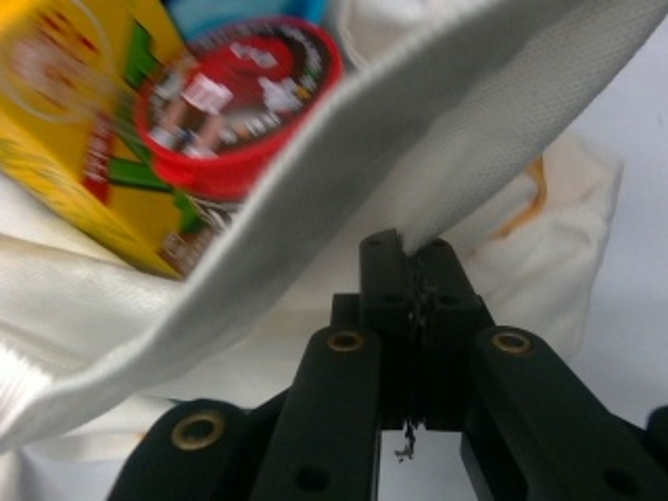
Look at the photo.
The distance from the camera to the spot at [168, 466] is 5.2 centimeters.
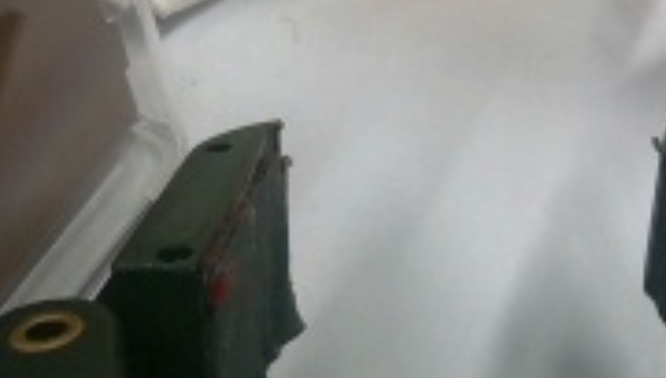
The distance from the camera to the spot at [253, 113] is 14.1 centimeters.
